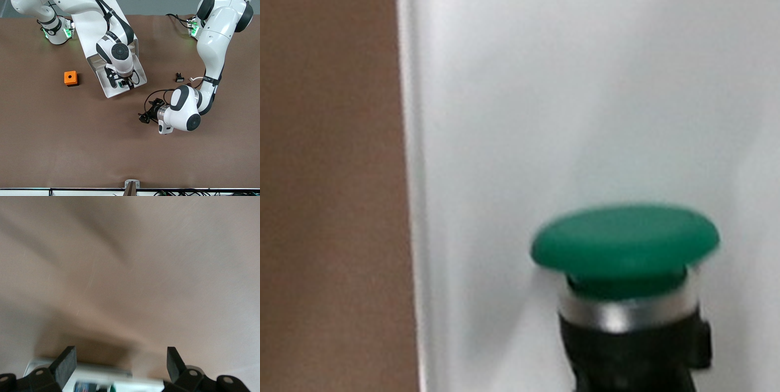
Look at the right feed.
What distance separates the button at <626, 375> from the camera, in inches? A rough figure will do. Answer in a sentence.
The distance from the camera to the button at <626, 375> is 8 in.
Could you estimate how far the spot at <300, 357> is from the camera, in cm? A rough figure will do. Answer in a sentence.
The spot at <300, 357> sits 27 cm from the camera.
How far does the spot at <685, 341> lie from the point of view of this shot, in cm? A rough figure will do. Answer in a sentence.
In camera coordinates, the spot at <685, 341> has a depth of 22 cm.
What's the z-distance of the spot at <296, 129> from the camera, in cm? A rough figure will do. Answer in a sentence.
The z-distance from the camera to the spot at <296, 129> is 26 cm.
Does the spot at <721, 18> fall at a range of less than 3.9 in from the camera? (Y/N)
N.
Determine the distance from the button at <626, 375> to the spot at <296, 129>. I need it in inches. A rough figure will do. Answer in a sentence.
The actual distance between the button at <626, 375> and the spot at <296, 129> is close to 5 in.
